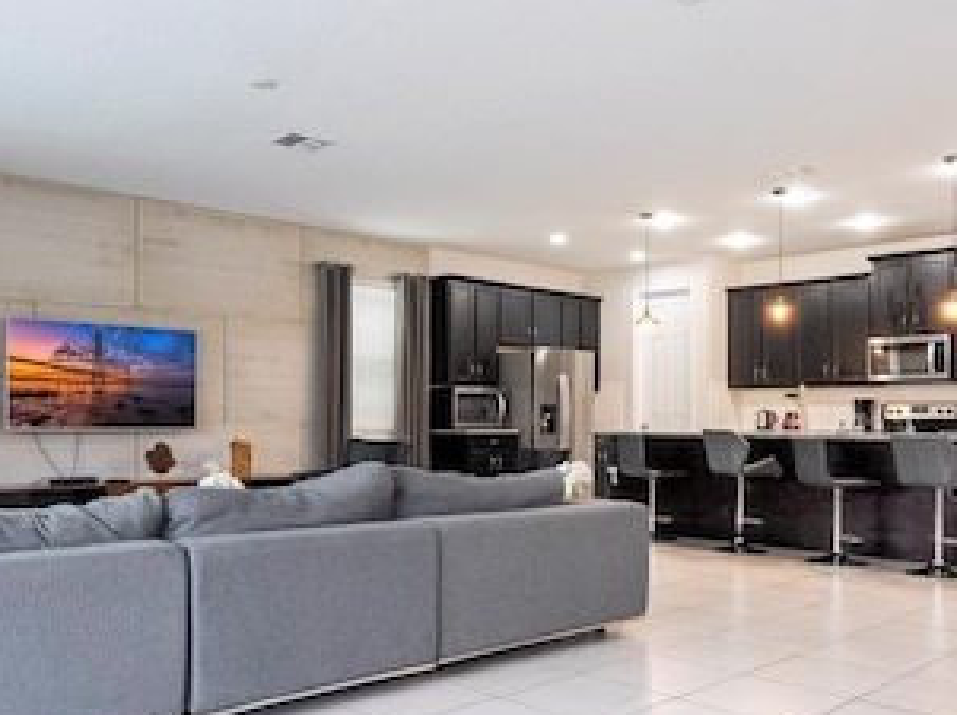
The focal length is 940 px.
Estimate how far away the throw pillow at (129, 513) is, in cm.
312.7
